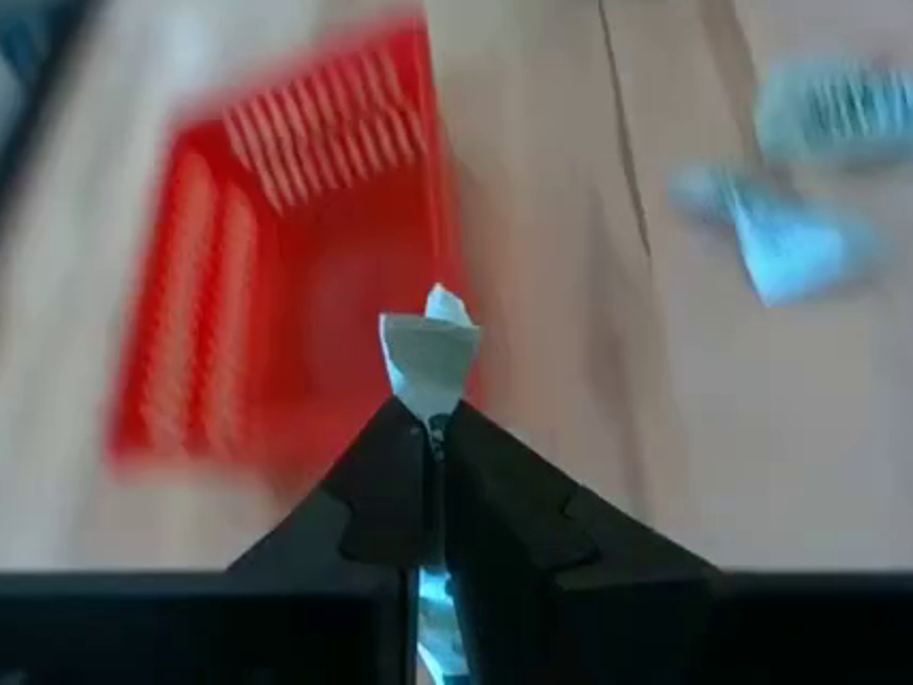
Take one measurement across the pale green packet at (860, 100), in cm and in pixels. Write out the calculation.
Real size ≈ 3.0 cm
Endpoints: (860, 61), (860, 163)
Apparent size = 163 - 61 = 102 px
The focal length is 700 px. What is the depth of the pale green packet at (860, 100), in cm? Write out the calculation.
Depth = focal length · real size / apparent size = 700 · 3.0 / 102 = 20.6 cm
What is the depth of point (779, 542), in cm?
16.4
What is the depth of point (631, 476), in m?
0.187
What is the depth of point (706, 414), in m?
0.185
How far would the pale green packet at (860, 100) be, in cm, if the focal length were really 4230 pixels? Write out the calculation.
Depth = focal length · real size / apparent size = 4230 · 3.0 / 102 = 124.4 cm
